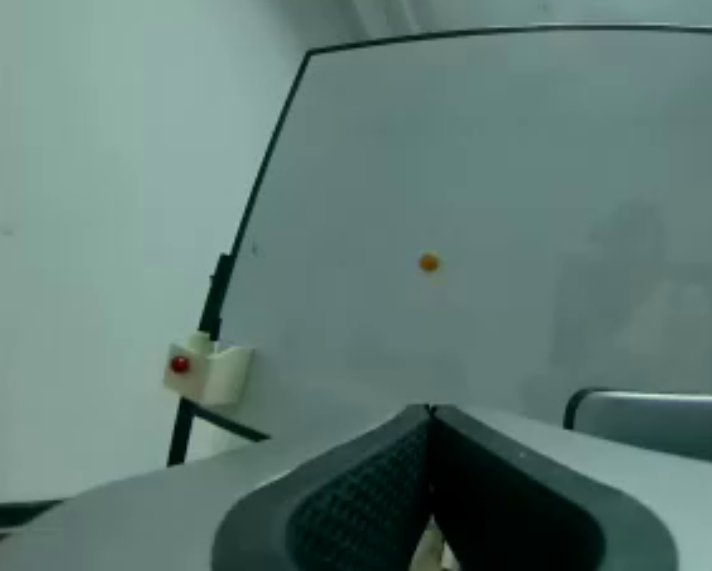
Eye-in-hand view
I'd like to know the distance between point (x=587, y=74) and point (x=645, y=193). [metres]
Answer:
~0.308 m
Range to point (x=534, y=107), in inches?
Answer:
~26.6 in
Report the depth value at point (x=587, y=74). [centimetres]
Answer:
~63.9 cm
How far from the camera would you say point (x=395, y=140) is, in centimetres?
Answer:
~79.2 cm
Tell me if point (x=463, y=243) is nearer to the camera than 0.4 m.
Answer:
no
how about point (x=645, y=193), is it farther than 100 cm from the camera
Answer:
no
